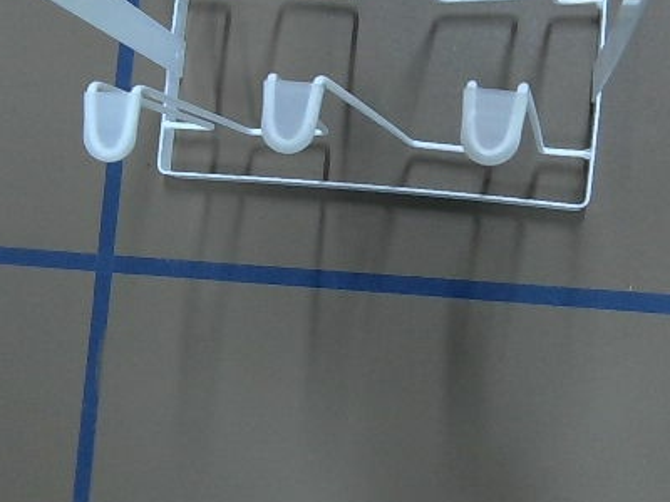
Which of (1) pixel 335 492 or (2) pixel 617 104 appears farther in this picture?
(1) pixel 335 492

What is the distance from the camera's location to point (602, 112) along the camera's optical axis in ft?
1.264

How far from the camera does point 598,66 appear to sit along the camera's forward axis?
0.359 m

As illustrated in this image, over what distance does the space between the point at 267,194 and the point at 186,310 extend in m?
0.077

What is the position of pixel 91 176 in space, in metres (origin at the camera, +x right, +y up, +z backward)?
(-0.137, 0.042, -0.443)

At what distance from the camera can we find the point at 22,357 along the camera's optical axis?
0.449 meters

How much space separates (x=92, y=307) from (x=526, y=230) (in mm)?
241

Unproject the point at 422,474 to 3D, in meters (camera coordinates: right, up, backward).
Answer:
(0.045, -0.114, -0.399)

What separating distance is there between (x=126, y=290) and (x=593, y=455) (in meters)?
0.262

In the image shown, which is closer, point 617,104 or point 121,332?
point 617,104

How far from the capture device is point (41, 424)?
44.5cm

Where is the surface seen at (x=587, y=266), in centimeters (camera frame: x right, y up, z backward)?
(12.7, -0.8, -38.4)

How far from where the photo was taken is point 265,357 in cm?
41.8

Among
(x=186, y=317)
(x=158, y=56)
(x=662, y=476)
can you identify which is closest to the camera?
(x=662, y=476)

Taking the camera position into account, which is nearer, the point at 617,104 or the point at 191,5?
the point at 617,104

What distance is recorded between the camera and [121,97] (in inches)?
10.74

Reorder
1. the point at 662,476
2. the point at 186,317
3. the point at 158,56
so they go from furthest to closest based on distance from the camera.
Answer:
the point at 186,317 → the point at 158,56 → the point at 662,476

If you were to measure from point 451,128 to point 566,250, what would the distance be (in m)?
0.087

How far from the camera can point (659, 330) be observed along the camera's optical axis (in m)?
0.376

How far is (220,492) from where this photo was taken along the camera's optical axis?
1.383 feet

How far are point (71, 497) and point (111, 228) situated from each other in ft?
0.490

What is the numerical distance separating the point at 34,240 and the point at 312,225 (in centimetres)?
16.2

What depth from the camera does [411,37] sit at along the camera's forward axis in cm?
40.7
